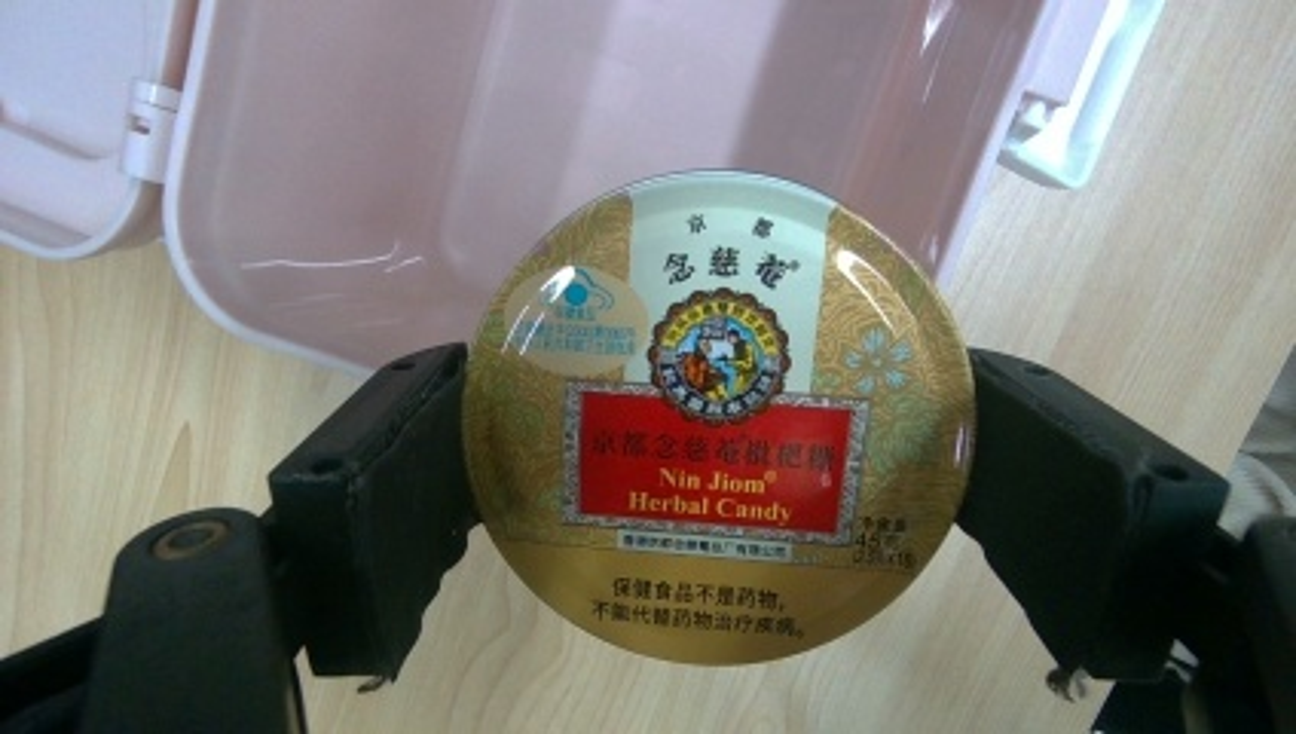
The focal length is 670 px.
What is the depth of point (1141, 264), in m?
0.241
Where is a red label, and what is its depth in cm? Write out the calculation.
Position in the image: (673, 469)
Endpoints: (577, 451), (843, 471)
Size in pixels = √((843 - 577)² + (471 - 451)²) = 267 px
Real size ≈ 3.5 cm
Distance from the camera = focal length × real size / size in pixels = 670 × 3.5 / 267 = 8.8 cm
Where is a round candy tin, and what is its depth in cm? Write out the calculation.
Position in the image: (716, 399)
Endpoints: (466, 417), (973, 417)
Size in pixels = 973 - 466 = 507 px
Real size ≈ 6.6 cm
Distance from the camera = focal length × real size / size in pixels = 670 × 6.6 / 507 = 8.7 cm
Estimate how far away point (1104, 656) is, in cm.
7.0
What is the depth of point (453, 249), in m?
0.261
